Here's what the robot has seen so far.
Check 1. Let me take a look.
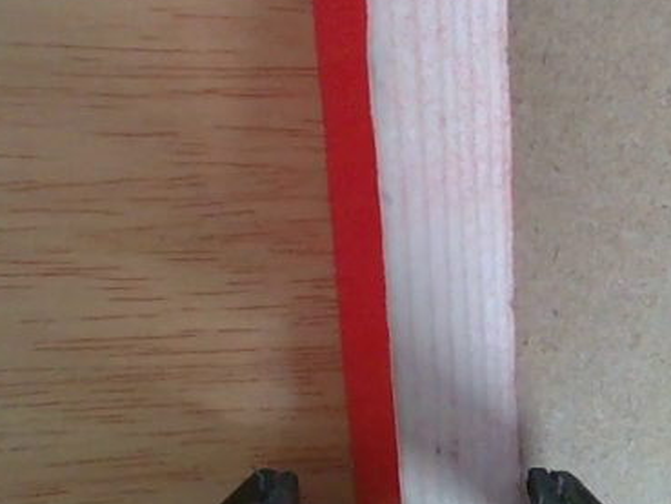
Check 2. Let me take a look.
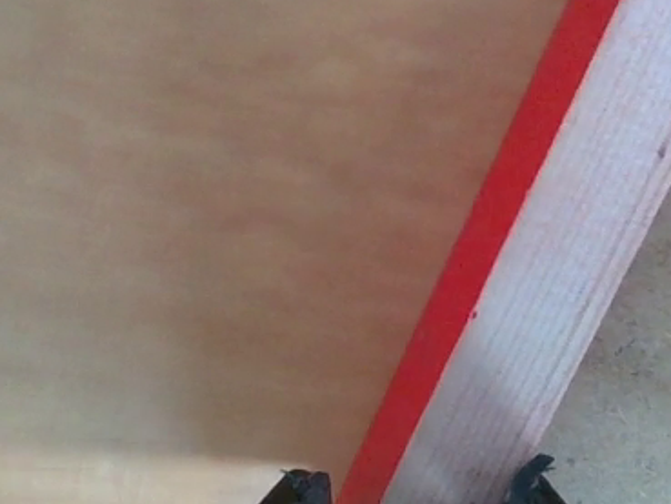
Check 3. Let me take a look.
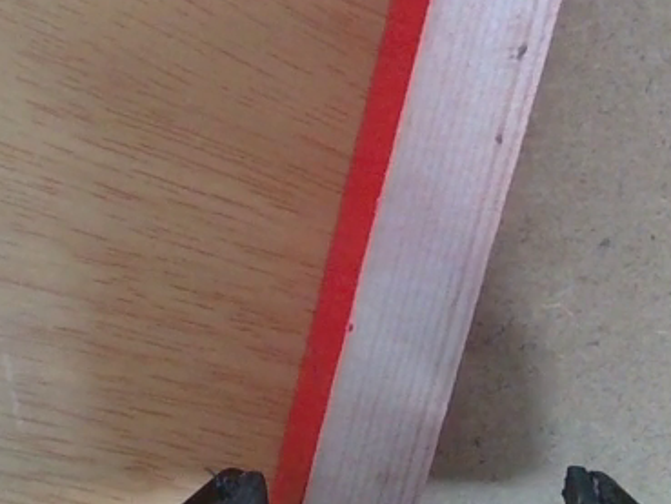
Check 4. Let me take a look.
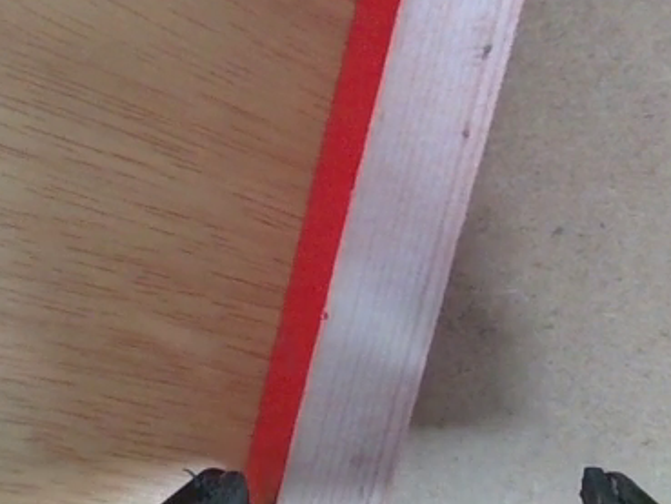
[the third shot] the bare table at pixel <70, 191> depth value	0.096 meters
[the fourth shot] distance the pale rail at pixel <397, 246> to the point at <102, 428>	0.051 meters
